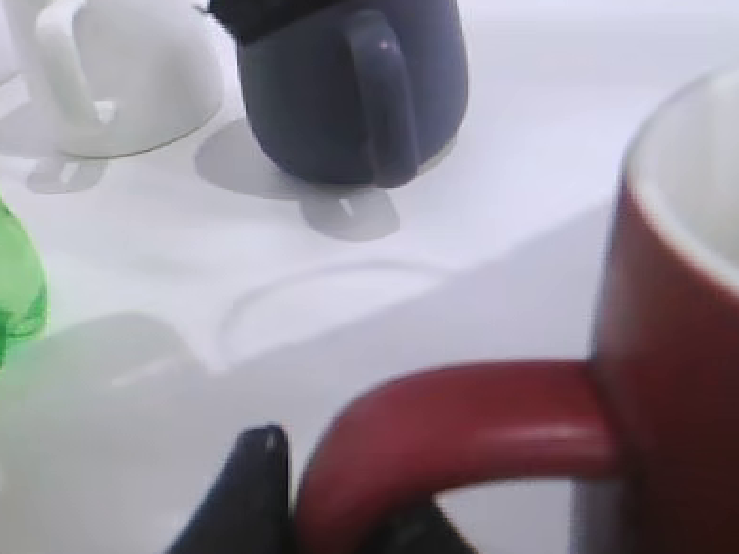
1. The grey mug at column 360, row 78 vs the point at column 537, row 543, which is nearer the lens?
The point at column 537, row 543.
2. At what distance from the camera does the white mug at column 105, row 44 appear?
Roughly 384 mm.
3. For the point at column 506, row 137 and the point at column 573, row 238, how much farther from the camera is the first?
Roughly 64 mm.
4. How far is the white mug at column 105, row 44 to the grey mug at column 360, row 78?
Roughly 138 mm.
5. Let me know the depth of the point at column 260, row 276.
Roughly 320 mm.
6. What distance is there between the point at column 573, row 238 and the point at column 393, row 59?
Roughly 83 mm.
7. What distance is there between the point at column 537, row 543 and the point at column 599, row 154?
Roughly 179 mm.
